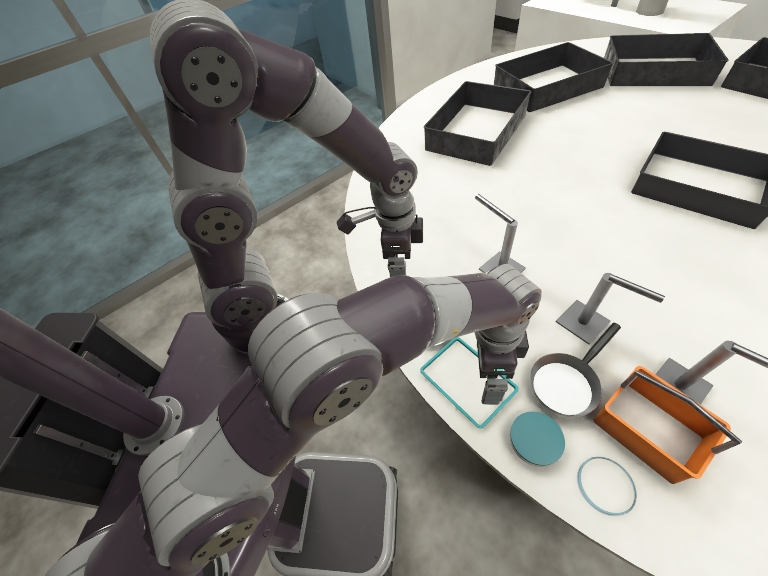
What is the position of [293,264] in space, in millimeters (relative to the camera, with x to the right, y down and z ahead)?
(-606, -157, 2473)

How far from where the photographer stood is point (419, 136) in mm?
1649

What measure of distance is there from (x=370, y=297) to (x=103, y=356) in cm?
46.1

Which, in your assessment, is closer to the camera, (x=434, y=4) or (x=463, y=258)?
(x=463, y=258)

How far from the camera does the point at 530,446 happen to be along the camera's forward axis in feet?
2.65

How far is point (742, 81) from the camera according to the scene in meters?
1.57

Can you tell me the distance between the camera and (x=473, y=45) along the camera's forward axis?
381.5cm

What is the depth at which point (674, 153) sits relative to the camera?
136.9 centimetres

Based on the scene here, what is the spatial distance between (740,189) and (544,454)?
119.2 cm

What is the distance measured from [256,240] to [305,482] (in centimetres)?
178.3

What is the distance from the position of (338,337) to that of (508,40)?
16.944 ft

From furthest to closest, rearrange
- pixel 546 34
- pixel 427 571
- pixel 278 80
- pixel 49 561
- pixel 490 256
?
pixel 546 34 > pixel 49 561 > pixel 427 571 > pixel 490 256 > pixel 278 80

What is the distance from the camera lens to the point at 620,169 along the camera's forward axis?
1.37 metres

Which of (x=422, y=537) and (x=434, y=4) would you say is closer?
(x=422, y=537)

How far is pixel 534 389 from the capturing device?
0.91 meters

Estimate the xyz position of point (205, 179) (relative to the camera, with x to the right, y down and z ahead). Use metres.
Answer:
(-0.198, -0.120, 0.409)

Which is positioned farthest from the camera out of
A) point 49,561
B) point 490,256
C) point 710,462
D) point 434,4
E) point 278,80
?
point 434,4

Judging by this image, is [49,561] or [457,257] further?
[49,561]

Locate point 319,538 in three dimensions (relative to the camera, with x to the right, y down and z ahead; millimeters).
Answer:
(-229, 889, 1310)

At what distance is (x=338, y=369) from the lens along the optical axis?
255 millimetres

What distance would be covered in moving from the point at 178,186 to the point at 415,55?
3645mm

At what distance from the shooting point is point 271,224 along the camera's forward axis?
2.74 metres

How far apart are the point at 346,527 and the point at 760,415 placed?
1235mm
